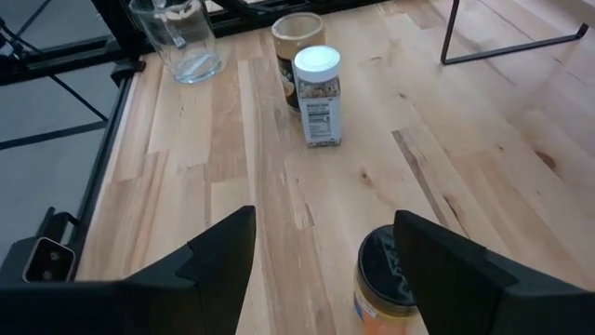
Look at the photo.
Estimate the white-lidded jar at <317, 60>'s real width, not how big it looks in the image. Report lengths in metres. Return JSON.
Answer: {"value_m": 0.043}
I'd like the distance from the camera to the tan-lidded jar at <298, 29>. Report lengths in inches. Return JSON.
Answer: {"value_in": 13.4}
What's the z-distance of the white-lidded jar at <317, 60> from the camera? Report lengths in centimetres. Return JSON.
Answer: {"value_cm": 28.9}
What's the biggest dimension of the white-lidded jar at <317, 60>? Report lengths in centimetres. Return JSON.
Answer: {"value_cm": 11.0}
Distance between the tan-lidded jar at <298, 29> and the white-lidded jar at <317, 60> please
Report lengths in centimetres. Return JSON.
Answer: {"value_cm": 7.9}
